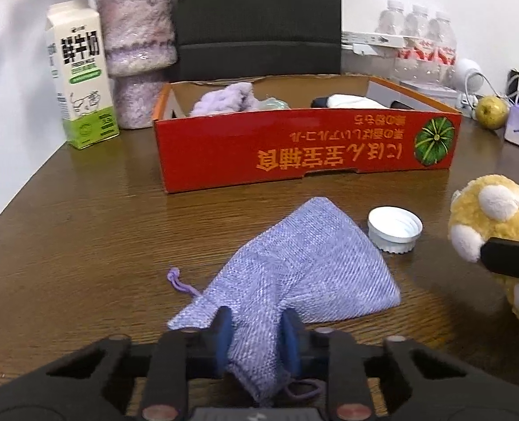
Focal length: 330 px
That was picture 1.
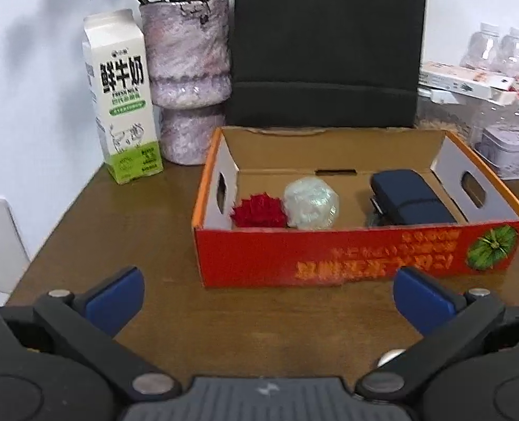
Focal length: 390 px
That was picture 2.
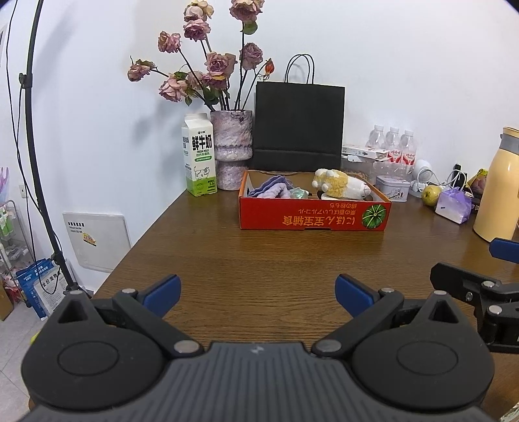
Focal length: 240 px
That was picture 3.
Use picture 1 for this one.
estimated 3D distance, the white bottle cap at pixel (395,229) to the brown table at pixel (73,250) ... 244mm.
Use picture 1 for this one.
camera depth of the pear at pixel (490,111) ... 508mm.
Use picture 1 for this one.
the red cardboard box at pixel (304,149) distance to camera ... 304mm.
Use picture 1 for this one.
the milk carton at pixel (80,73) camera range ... 401mm.
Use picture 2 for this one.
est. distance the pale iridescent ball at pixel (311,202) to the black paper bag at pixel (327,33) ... 230mm.
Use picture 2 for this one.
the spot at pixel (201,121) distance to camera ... 545mm.
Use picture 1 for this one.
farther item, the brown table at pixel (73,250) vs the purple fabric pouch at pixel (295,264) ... The brown table.
